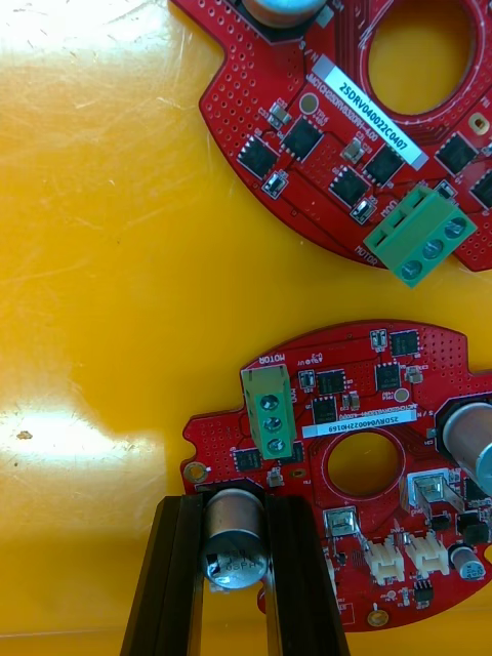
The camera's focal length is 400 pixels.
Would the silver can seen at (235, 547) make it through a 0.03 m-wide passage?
yes

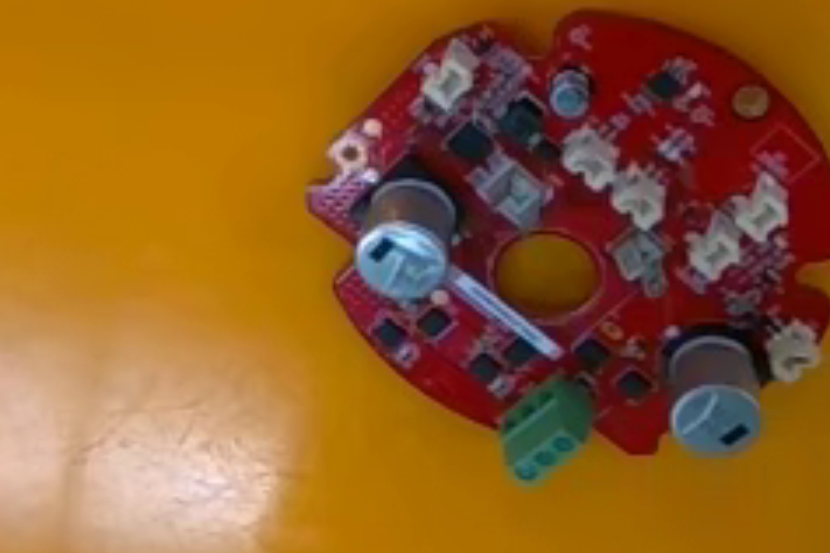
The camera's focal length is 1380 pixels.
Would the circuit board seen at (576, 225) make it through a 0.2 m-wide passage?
yes

